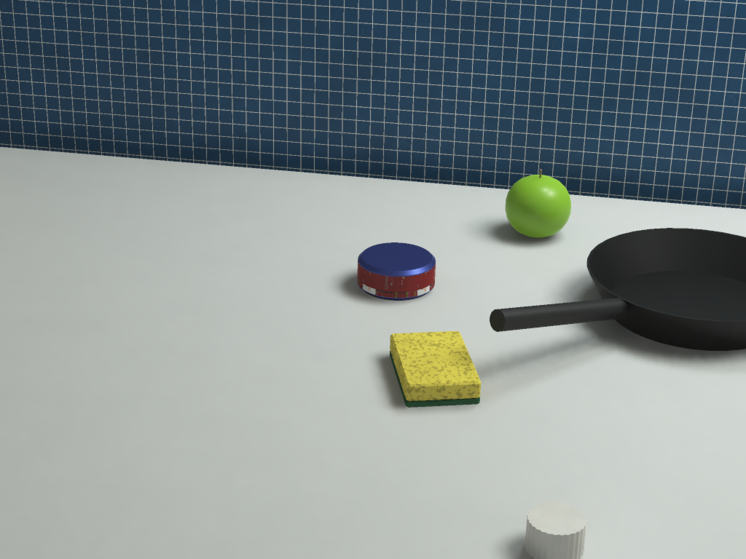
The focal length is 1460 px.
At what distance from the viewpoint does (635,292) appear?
5.212 ft

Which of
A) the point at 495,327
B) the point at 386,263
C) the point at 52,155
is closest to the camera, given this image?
the point at 495,327

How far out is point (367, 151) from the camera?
1.930 meters

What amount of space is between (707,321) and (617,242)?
0.695ft

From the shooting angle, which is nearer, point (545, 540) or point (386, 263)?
point (545, 540)

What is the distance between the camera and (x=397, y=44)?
186.3 centimetres

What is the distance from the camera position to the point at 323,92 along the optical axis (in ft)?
6.255

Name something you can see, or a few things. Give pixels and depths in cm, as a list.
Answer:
- can (396, 271): 155.2 cm
- sponge (434, 369): 137.5 cm

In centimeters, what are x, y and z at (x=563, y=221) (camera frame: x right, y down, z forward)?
(22.3, -6.8, 170.9)

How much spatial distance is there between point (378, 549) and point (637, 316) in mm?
456

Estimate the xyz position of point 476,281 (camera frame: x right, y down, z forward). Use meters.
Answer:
(0.114, 0.002, 1.617)

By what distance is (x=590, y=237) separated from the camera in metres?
1.738

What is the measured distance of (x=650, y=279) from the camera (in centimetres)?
162.3

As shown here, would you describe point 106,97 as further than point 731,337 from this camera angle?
Yes

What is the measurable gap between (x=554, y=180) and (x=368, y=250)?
0.260 metres

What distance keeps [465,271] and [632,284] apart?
7.29 inches

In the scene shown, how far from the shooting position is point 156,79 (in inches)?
76.39

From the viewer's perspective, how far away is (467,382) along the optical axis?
1.354 metres
